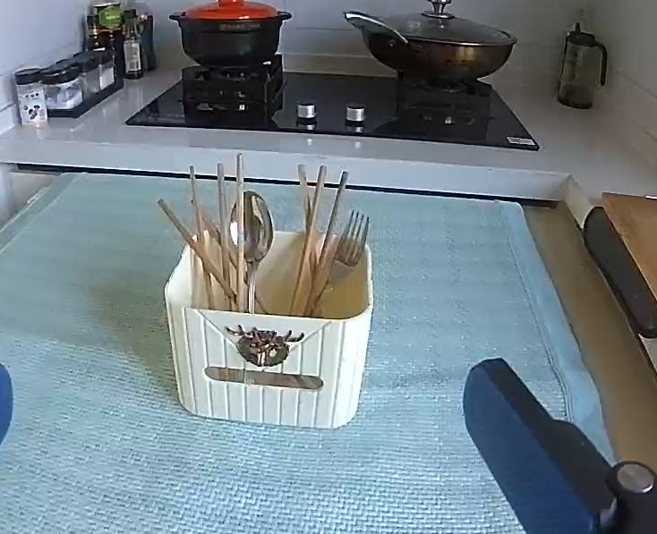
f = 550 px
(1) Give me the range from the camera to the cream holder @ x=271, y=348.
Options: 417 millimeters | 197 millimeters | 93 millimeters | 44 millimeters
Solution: 417 millimeters
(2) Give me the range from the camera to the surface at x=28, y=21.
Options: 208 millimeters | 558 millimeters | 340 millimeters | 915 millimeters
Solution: 915 millimeters
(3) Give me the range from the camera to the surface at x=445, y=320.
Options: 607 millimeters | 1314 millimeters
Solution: 607 millimeters
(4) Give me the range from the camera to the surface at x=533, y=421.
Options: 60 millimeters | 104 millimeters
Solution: 104 millimeters
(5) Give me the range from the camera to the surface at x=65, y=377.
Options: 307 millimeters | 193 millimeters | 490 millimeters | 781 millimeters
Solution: 490 millimeters
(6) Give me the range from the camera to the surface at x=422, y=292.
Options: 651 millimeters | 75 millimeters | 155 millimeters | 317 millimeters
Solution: 651 millimeters
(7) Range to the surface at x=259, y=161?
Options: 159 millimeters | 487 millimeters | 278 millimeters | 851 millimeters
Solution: 851 millimeters
